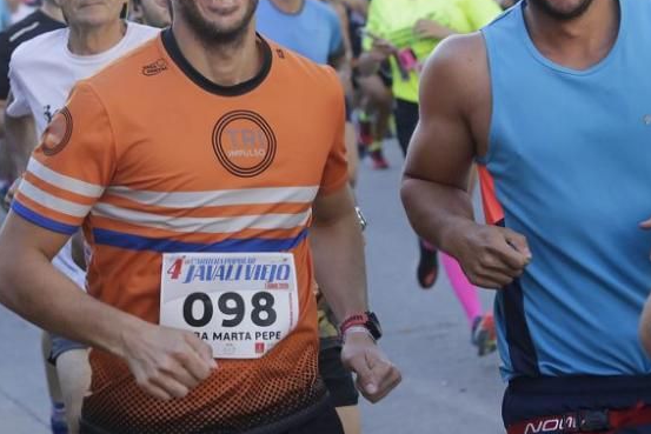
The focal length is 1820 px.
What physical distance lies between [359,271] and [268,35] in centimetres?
511

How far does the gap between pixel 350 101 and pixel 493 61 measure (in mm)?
6423

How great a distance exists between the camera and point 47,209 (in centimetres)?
363

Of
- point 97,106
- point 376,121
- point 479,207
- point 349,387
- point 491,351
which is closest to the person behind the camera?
point 97,106

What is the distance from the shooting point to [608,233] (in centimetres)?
375

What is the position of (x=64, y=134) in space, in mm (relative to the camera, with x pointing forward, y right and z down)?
(3643, -525, -166)

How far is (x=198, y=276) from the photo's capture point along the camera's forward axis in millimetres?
3677

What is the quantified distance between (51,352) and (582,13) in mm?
2380

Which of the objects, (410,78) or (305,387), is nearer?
(305,387)

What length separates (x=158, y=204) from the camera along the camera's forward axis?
12.0 ft

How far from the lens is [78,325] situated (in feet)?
11.7

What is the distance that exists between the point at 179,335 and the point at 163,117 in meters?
0.47

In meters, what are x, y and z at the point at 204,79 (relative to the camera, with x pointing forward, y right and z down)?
(3.73, -0.25, -0.28)

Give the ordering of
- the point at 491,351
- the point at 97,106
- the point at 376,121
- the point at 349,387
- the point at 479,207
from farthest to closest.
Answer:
the point at 376,121
the point at 479,207
the point at 491,351
the point at 349,387
the point at 97,106

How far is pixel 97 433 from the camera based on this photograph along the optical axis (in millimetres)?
3822

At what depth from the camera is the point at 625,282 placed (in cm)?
376

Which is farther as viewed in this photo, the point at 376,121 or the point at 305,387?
the point at 376,121

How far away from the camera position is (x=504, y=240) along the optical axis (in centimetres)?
372

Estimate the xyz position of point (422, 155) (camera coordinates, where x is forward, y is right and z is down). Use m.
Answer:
(4.13, 0.22, -0.14)

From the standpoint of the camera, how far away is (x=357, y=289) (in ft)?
13.6

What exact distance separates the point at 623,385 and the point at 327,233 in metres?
0.81

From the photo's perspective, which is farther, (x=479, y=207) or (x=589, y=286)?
(x=479, y=207)

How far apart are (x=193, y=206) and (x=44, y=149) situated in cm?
32
